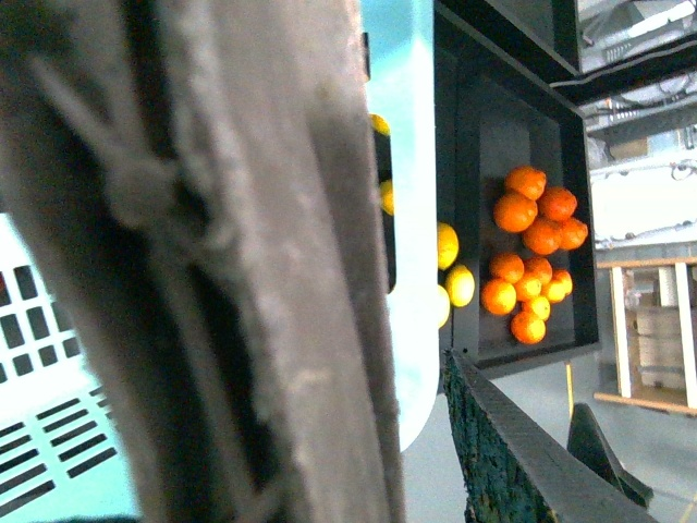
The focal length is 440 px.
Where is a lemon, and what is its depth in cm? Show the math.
Position in the image: (461, 280)
Opposite edges: (460, 265), (460, 306)
Size in pixels = 306 - 265 = 41 px
Real size ≈ 7.7 cm
Depth = focal length × real size / size in pixels = 440 × 7.7 / 41 = 82.6 cm
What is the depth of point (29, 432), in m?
0.25
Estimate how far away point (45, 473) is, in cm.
23.4
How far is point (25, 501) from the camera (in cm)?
22.0
